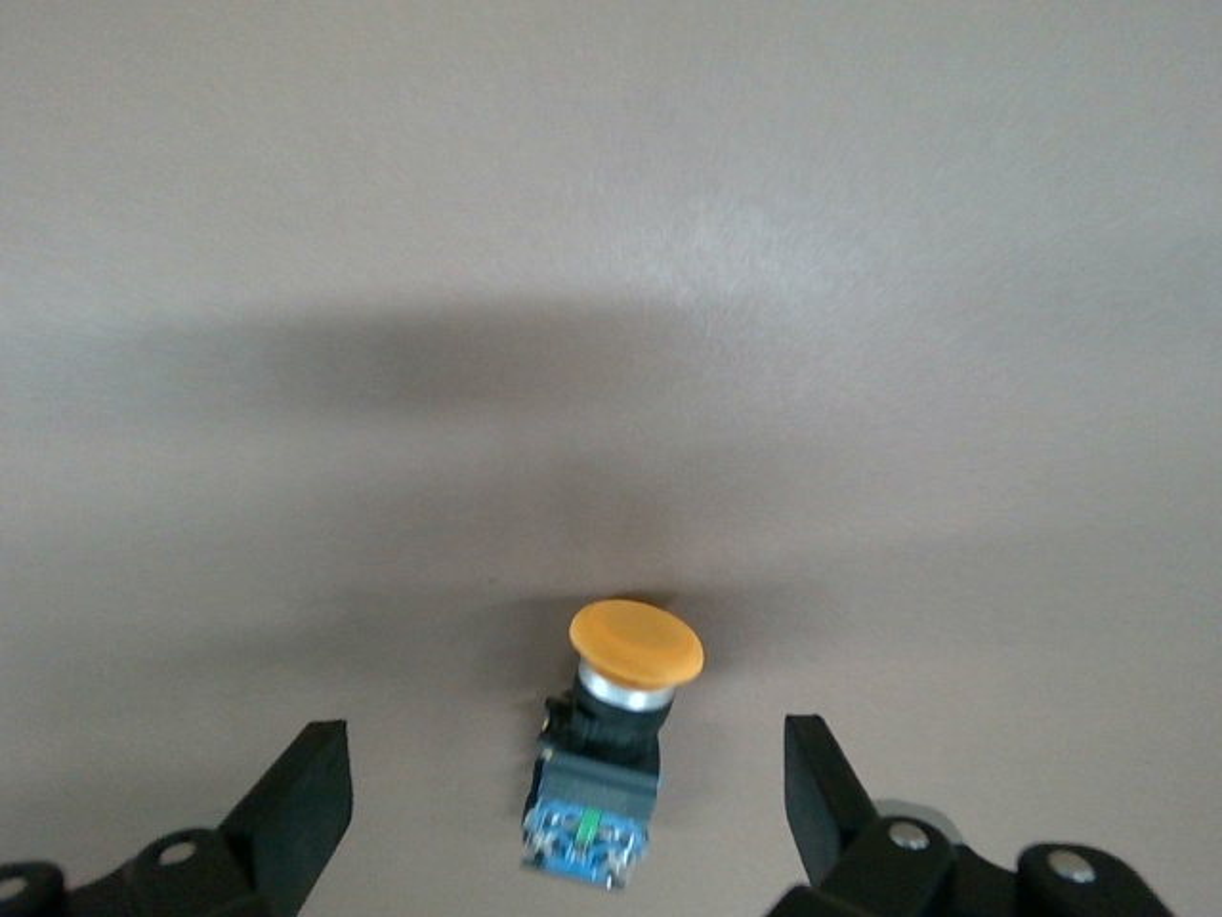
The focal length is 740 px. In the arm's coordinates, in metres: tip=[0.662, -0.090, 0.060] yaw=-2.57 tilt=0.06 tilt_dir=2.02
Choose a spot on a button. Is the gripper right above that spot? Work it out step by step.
Button: pixel (615, 736)
Where the gripper would land: (576, 649)
Offset right in the image: about 0.010 m
Offset up in the image: about -0.025 m
Image right, in the arm's axes = (cos(yaw), sin(yaw)) = (cos(-2.57), sin(-2.57)) = (-0.841, -0.541)
Image up, in the arm's axes = (-sin(yaw), cos(yaw)) = (0.541, -0.841)
Move = offset right * image right + offset up * image up = 0.010 * (-0.841, -0.541) + (-0.025) * (0.541, -0.841) = (-0.022, 0.016) m
Goal = tip + move = (0.662, -0.090) + (-0.022, 0.016) = (0.640, -0.074) m
Distance to move = sqrt((-0.022)^2 + 0.016^2) = 0.027 m
Lined up (within 0.02 m)? 0.027 >= 0.02, so no
